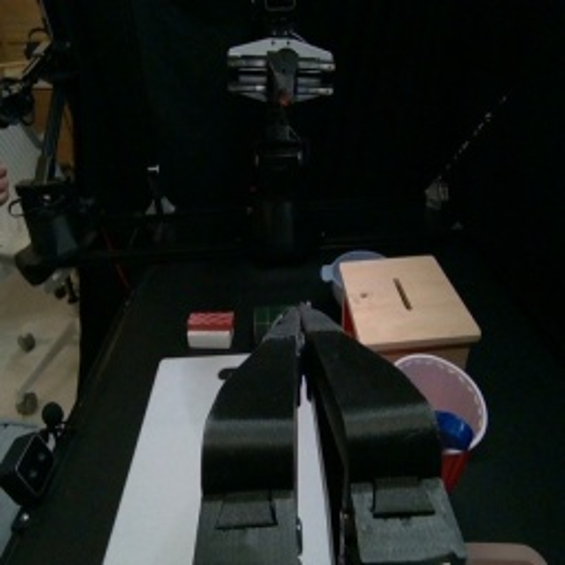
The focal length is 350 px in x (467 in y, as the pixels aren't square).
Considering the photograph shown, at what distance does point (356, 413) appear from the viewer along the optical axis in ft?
0.254

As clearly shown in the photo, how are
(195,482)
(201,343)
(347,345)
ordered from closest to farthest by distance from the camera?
1. (347,345)
2. (195,482)
3. (201,343)

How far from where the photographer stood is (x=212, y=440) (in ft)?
0.234

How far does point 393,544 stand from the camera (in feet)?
0.215

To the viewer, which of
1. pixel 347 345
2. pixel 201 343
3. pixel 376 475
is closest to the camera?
pixel 376 475

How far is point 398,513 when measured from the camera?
2.73 inches

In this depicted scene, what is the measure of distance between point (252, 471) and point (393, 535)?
0.095ft

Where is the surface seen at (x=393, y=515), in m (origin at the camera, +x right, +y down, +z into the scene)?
(0.022, 0.035, 0.069)

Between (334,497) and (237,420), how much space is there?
0.046 meters

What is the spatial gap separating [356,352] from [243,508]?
47 mm

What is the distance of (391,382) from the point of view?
0.284 ft

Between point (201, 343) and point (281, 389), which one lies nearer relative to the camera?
point (281, 389)

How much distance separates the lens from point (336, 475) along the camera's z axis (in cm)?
10.5

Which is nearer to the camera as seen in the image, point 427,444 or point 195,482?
point 427,444

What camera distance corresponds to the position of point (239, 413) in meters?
0.077

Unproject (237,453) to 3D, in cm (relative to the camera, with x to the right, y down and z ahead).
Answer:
(-1.0, 2.6, 7.1)

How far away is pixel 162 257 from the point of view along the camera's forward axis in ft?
2.615

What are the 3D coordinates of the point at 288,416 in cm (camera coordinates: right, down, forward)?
(0.1, 2.2, 7.6)

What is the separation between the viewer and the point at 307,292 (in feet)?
2.310

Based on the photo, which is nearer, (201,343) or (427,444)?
(427,444)

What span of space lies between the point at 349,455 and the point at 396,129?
911 mm

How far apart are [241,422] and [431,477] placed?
1.61 inches
